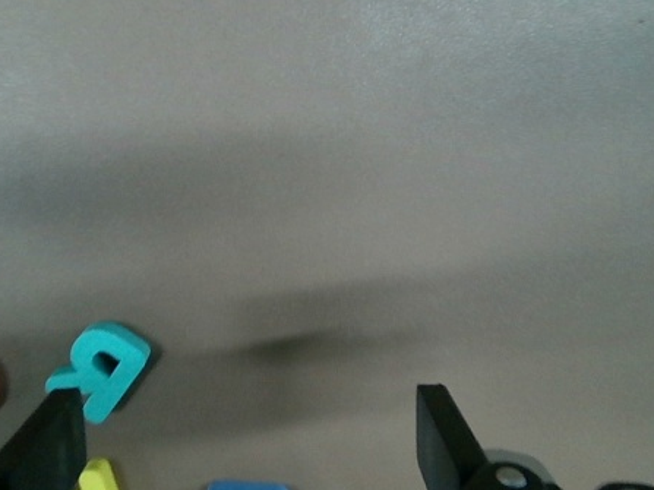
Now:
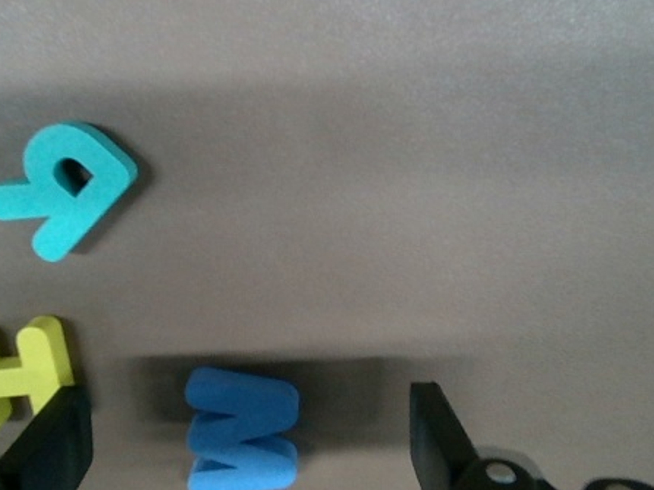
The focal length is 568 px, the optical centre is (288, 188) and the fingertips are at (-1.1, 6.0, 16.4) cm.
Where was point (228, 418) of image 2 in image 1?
out of view
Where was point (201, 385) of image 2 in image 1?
out of view
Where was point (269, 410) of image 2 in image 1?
out of view
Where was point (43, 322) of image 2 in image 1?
[96, 464]
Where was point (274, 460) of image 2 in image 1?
out of view
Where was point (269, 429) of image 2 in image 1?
out of view
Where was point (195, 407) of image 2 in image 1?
out of view
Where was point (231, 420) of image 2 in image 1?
out of view
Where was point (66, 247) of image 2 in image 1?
[107, 411]
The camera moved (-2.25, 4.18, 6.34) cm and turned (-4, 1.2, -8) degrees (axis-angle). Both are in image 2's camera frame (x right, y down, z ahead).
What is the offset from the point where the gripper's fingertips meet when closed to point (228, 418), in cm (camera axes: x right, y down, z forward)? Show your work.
Match in image 1: out of view, so can't triangulate
Depth ≈ 15.9 cm
Right of the camera = (x - centre x) · depth / focal length = (228 - 288) · 15.9 / 568 = -1.7 cm
Down from the camera = (y - centre y) · depth / focal length = (418 - 188) · 15.9 / 568 = 6.4 cm
Offset = (right, down, depth) - fingertips = (-1.7, 6.4, 15.9) - (-1.1, 6.0, 16.4) = (-0.6, 0.4, -0.5) cm
Between the fingers? yes
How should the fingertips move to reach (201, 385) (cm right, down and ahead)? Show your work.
Match in image 1: out of view, so can't triangulate
Depth ≈ 15.5 cm
Right of the camera = (x - centre x) · depth / focal length = (201 - 288) · 15.5 / 568 = -2.4 cm
Down from the camera = (y - centre y) · depth / focal length = (385 - 188) · 15.5 / 568 = 5.4 cm
Offset = (right, down, depth) - fingertips = (-2.4, 5.4, 15.5) - (-1.1, 6.0, 16.4) = (-1.3, -0.6, -0.9) cm
Between the fingers? yes
